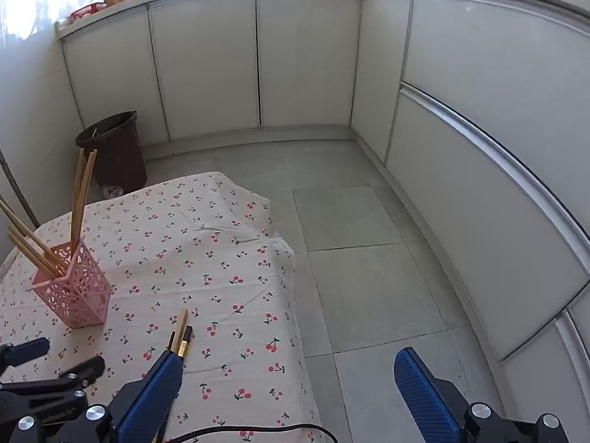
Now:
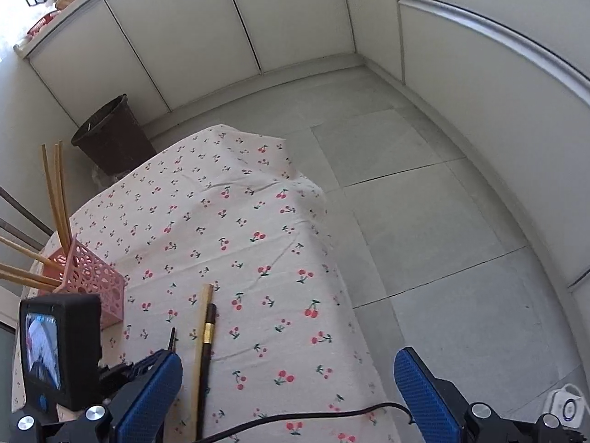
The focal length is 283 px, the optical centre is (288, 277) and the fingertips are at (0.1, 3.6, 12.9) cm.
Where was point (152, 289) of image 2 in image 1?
[137, 303]
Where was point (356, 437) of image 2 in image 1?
out of view
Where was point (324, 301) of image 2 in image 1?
[282, 341]
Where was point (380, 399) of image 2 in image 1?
[317, 423]
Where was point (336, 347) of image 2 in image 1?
[287, 377]
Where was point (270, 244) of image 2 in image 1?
[245, 288]
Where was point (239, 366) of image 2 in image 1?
[207, 380]
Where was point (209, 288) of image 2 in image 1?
[186, 312]
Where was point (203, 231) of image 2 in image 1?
[191, 264]
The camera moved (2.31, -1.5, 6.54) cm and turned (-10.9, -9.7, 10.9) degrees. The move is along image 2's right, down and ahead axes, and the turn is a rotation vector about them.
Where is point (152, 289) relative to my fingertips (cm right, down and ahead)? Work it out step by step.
Match in image 1: (137, 303)
Lens distortion: too large to triangulate
Depth by eye: about 31.3 cm
Right of the camera: about -16.5 cm
Down from the camera: about 1.5 cm
Offset = (right, down, depth) - fingertips = (-16.5, 1.5, 31.3) - (0.1, 3.6, 12.9) = (-16.6, -2.1, 18.4) cm
Is that point where the fingertips would close? no
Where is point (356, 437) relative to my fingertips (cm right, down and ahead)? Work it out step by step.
Match in image 1: out of view, so can't triangulate
Depth by eye: about 19.3 cm
Right of the camera: about 5.3 cm
Down from the camera: about 12.6 cm
Offset = (right, down, depth) - fingertips = (5.3, 12.6, 19.3) - (0.1, 3.6, 12.9) = (5.2, 9.0, 6.4) cm
Is that point where the fingertips would close? no
